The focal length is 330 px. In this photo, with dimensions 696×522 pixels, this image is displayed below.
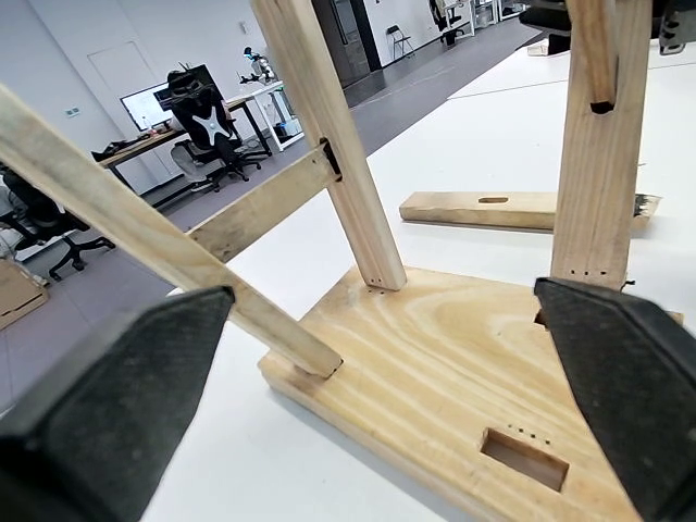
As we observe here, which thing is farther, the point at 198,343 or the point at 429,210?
the point at 429,210

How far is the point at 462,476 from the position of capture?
5.92 inches

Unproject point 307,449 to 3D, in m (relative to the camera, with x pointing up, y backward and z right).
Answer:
(-0.109, -0.210, -0.033)

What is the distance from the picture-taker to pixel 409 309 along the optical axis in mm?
248

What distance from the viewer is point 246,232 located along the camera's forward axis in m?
0.188

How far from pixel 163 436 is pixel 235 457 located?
0.598ft

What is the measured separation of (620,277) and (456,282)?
0.100 metres

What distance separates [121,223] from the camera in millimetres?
134

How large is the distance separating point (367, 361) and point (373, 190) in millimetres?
119

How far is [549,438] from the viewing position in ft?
0.501

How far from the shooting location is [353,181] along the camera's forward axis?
0.226 metres

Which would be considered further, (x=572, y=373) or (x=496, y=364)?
(x=496, y=364)

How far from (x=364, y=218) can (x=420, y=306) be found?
0.255ft

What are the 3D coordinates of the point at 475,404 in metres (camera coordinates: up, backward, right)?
(-0.066, -0.175, 0.062)

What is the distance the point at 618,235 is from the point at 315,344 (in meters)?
0.176

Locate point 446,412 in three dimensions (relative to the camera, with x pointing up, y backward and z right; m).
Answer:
(-0.071, -0.176, 0.047)

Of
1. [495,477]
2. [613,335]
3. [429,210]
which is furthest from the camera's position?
[429,210]

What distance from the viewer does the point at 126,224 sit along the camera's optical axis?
5.33 inches

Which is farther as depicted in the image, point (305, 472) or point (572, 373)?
point (305, 472)

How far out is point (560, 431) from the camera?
6.05 inches

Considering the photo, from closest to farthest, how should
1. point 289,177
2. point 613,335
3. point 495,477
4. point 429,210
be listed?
point 613,335 → point 495,477 → point 289,177 → point 429,210

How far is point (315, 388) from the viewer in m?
0.214

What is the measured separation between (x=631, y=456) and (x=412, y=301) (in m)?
0.191
